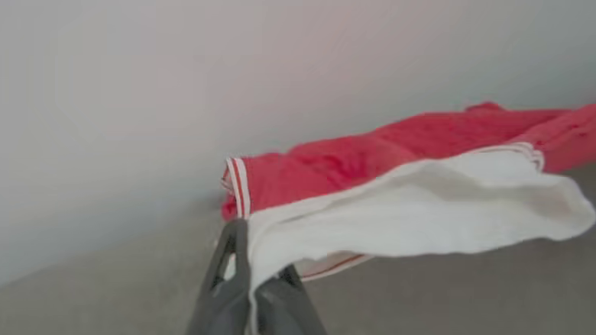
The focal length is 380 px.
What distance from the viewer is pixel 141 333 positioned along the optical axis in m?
0.296

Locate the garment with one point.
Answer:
(413,214)

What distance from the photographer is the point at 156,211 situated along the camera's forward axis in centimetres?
44.7

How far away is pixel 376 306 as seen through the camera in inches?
11.33

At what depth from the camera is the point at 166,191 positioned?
17.02 inches

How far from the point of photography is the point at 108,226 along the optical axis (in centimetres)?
43.8

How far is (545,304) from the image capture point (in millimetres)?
285

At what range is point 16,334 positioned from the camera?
306mm
